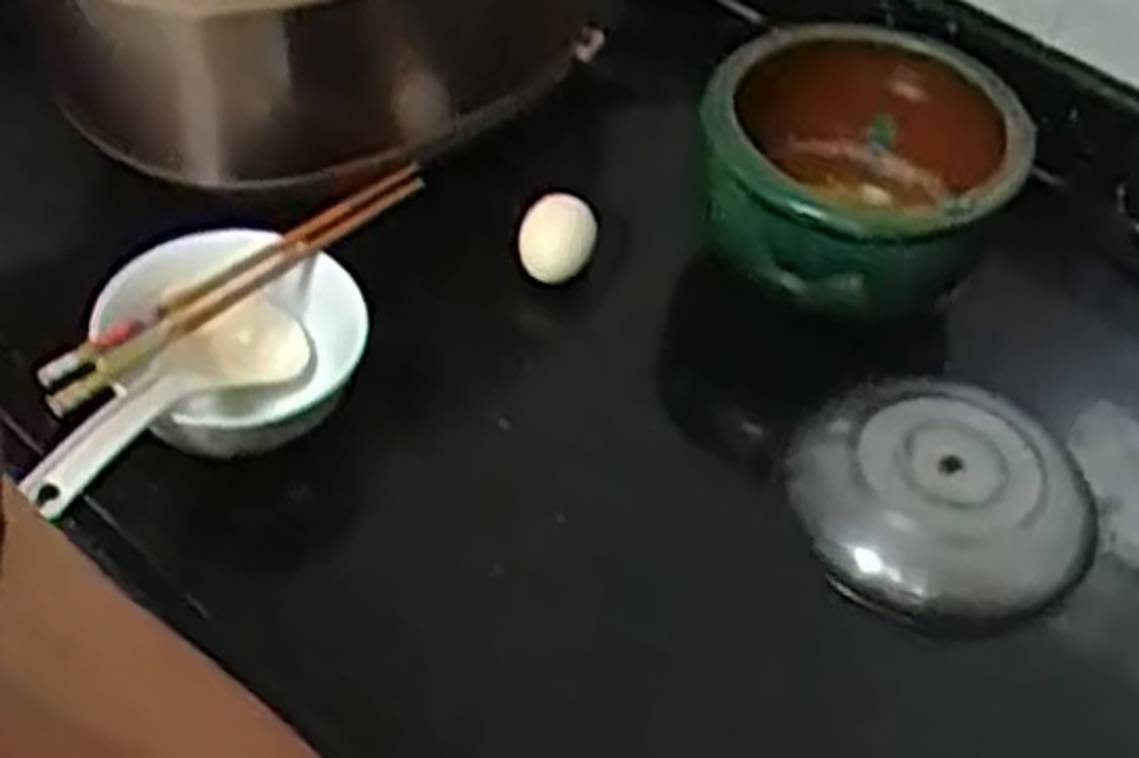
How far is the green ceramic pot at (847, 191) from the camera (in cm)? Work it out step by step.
Opposite edges: (701, 163), (1035, 163)
True size ~ 17.6 cm
Size in the image = 1035 - 701 = 334 px
Focal length ~ 1500 px
Depth = focal length * true size / size in the image = 1500 * 17.6 / 334 = 79.0 cm
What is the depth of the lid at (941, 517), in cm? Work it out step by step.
Opposite edges: (786, 497), (1095, 497)
True size ~ 14.8 cm
Size in the image = 1095 - 786 = 309 px
Depth = focal length * true size / size in the image = 1500 * 14.8 / 309 = 71.8 cm
